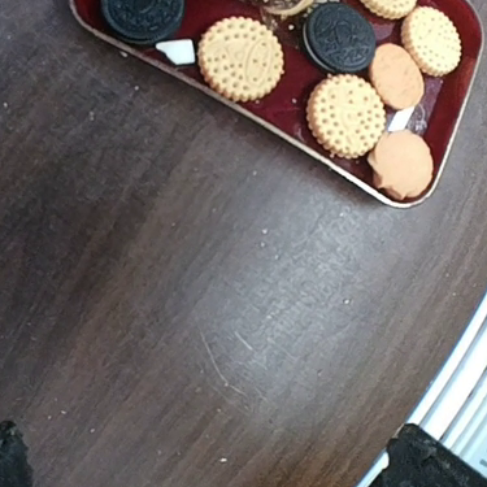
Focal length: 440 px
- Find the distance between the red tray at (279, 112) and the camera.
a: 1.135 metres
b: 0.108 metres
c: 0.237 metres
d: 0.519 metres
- c
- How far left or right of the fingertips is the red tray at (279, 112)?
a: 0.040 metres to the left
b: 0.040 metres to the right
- b
